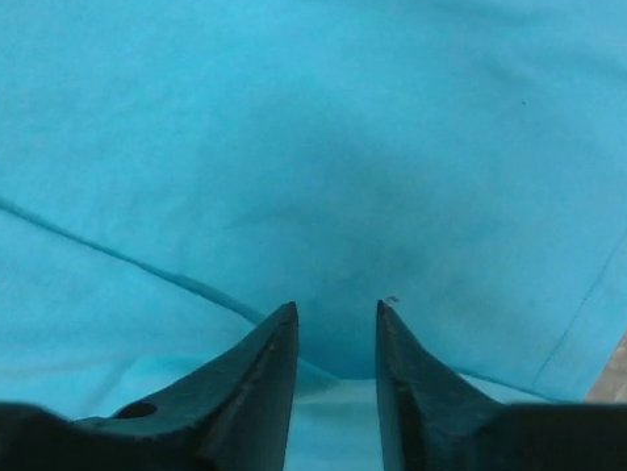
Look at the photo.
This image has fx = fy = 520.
- The surface at (x=204, y=20) nearer to the lens than the surface at (x=402, y=195)?
= yes
- The surface at (x=161, y=292) is how far from the camera? (Unit: cm) Leave out the unit.
= 15.9
- I want to know how far the surface at (x=40, y=266) is from the camera. (Unit: cm) Leave out the unit.
= 14.9
- Depth estimate for the surface at (x=54, y=330), please. (Unit: cm) Leave out the unit.
= 15.4
